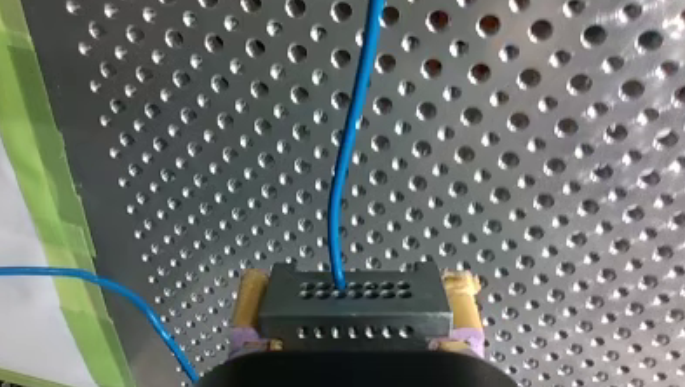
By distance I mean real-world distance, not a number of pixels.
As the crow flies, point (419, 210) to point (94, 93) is 18.0 centimetres.
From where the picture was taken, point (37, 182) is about 32.9 centimetres away.
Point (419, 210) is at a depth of 27.5 centimetres.
